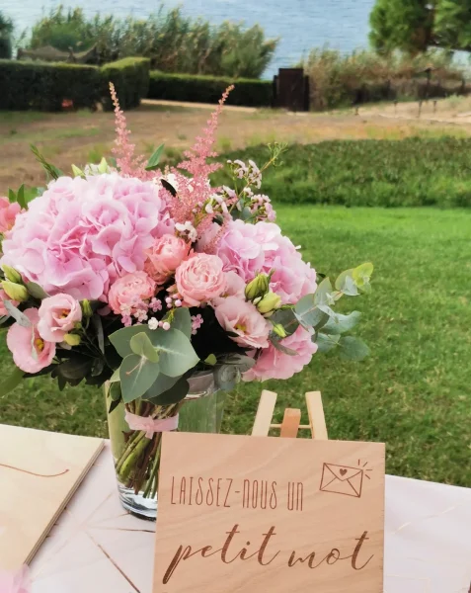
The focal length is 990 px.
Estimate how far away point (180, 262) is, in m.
0.88
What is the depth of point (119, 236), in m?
0.88
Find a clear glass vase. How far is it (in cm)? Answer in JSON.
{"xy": [149, 450], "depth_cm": 99.6}
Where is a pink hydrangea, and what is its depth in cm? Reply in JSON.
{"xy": [267, 258], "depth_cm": 93.2}
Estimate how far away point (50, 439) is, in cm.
117.3
